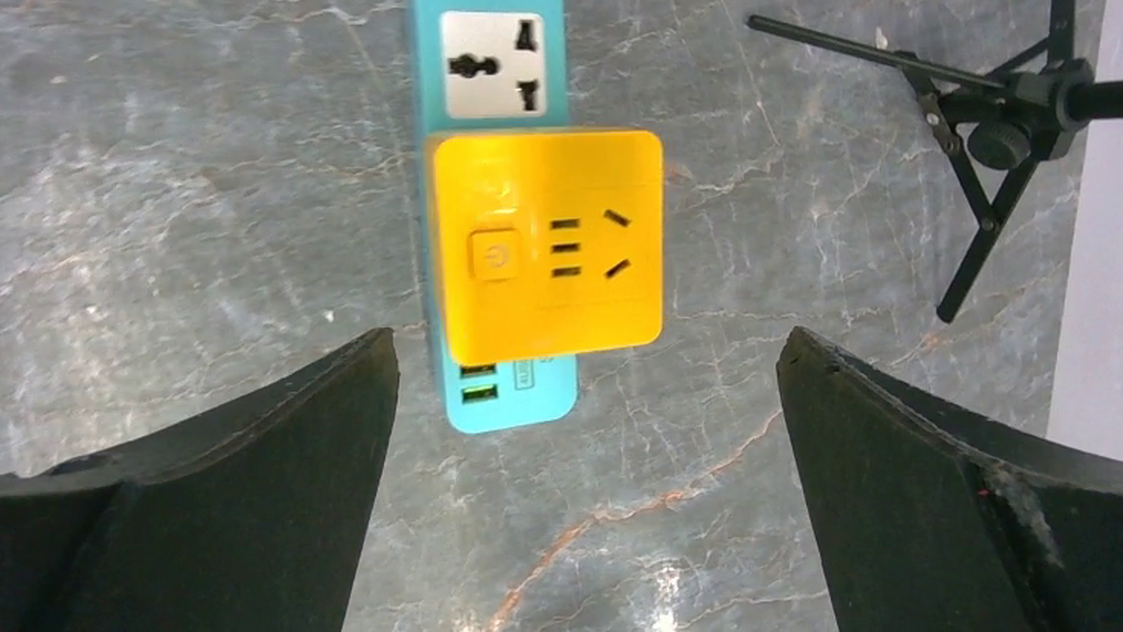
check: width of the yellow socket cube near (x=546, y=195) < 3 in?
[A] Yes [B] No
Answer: [A]
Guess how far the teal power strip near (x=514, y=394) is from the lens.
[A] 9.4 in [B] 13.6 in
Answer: [A]
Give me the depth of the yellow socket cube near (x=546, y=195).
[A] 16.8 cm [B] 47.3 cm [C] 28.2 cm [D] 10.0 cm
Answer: [A]
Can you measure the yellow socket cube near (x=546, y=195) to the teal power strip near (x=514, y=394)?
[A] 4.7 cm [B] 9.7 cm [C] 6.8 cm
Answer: [B]
